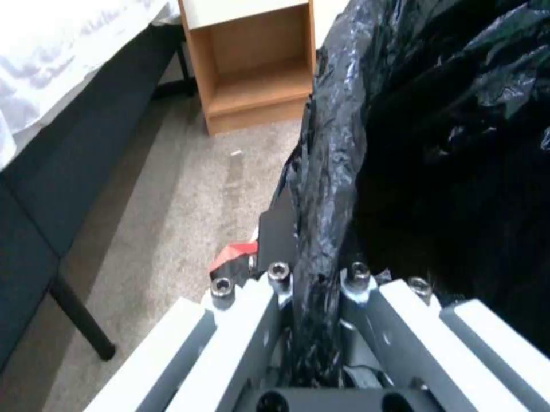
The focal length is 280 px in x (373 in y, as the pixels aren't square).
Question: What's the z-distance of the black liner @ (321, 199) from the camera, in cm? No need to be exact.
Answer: 9 cm

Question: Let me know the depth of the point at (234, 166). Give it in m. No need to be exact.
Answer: 0.87 m

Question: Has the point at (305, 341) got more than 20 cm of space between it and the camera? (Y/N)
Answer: N

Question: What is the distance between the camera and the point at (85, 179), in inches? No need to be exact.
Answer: 19 in

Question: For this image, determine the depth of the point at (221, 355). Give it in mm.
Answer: 67 mm

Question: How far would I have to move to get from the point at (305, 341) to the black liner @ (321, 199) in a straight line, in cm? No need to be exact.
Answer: 3 cm

